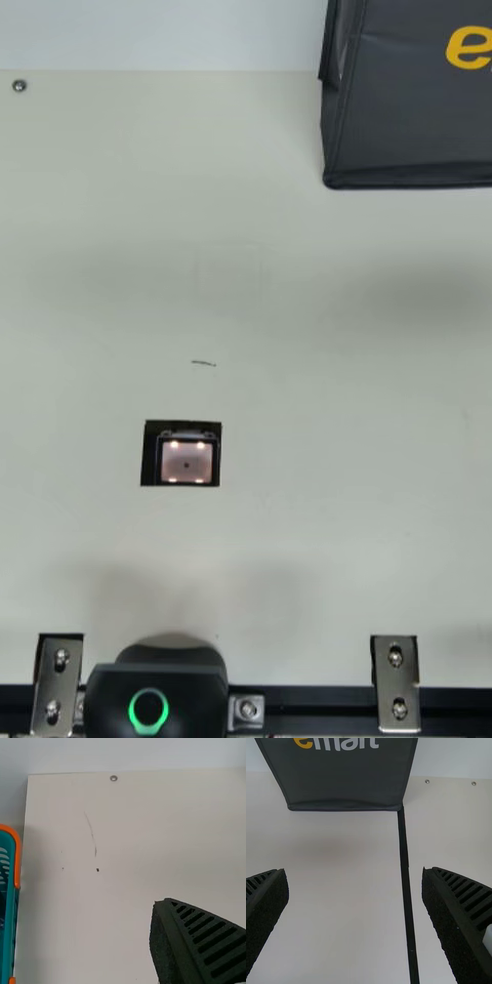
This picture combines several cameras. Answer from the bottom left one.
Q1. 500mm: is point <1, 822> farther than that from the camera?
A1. yes

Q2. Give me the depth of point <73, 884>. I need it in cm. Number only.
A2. 48.9

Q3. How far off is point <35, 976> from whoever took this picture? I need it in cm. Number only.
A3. 41.0

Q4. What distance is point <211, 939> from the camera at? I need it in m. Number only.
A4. 0.094

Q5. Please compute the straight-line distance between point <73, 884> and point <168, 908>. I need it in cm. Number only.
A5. 38.8

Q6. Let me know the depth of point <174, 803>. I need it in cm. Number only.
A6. 58.9

